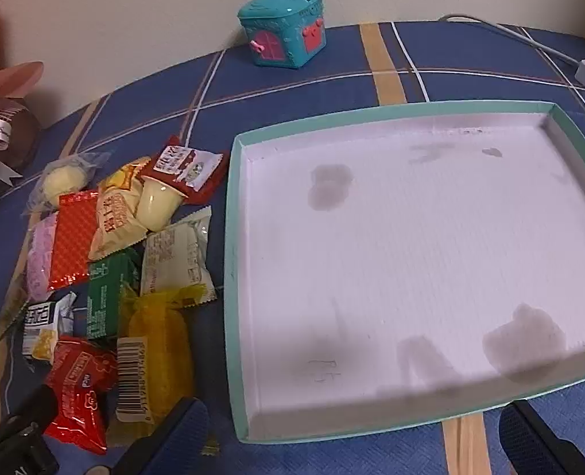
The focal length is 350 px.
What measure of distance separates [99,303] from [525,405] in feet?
0.903

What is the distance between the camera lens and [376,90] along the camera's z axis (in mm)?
331

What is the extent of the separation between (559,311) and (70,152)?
598 mm

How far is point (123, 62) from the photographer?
18.81 inches

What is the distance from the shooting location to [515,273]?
0.673ft

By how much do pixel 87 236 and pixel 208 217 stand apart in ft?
0.445

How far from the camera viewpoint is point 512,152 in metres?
0.262

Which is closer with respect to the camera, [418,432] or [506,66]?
[418,432]

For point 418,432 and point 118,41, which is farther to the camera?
point 118,41

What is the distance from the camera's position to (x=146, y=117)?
414 mm

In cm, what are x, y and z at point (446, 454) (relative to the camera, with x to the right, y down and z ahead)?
(8.6, 12.3, 15.9)

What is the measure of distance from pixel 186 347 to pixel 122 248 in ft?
0.382

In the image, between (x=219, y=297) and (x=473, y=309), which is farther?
(x=219, y=297)

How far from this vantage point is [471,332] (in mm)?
193

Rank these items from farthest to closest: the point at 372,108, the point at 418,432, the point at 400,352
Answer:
the point at 372,108, the point at 400,352, the point at 418,432

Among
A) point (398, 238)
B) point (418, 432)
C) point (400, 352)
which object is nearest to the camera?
point (418, 432)

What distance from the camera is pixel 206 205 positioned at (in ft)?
0.993

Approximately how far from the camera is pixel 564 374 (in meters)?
0.161

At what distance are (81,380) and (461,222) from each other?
295 mm

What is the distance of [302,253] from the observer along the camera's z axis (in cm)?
25.1

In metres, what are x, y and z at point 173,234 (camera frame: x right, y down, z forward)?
(-0.095, -0.005, 0.271)

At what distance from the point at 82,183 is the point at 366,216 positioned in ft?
1.009

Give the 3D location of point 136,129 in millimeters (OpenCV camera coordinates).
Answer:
(-199, -141, 403)
